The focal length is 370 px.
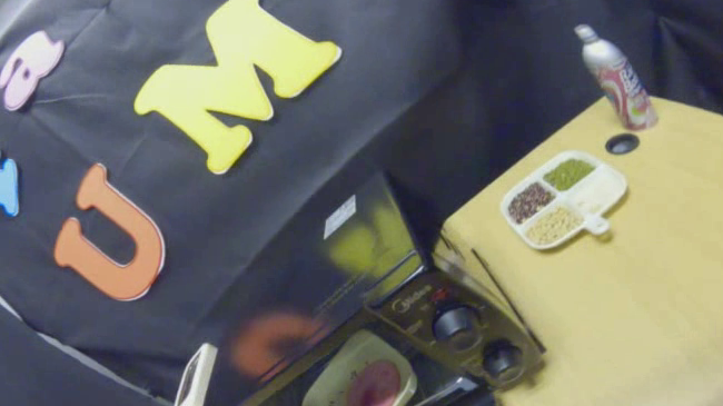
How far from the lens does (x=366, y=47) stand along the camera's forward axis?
58.3 centimetres

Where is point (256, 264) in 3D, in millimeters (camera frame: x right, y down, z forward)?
(-213, 132, 693)

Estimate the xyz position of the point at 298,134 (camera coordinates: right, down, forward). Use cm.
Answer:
(-11.4, -14.6, 63.9)

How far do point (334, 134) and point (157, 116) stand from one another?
1.193ft

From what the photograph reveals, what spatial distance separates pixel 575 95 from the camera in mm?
591

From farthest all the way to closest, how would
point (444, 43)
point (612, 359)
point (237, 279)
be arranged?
point (237, 279)
point (444, 43)
point (612, 359)

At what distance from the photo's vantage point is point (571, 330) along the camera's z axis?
29.3cm

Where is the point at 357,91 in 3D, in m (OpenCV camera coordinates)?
(-0.010, -0.227, 0.613)

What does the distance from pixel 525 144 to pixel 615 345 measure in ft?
1.602

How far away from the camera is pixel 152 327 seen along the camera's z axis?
736 millimetres

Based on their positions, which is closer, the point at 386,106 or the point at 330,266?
the point at 330,266

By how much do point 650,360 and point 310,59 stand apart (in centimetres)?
67.8

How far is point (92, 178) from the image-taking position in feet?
2.016

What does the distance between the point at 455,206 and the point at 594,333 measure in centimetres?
44.3

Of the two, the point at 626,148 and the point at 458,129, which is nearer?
the point at 626,148

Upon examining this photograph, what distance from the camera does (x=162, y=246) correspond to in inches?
26.71

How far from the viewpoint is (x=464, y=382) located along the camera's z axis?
0.288 metres

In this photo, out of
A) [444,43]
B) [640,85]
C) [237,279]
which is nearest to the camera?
[640,85]

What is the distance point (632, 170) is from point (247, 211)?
2.129 feet

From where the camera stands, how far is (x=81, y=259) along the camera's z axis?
2.176 feet

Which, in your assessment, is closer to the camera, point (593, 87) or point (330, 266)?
point (330, 266)

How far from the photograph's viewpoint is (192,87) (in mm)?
606

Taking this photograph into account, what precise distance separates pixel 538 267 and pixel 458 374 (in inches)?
7.52
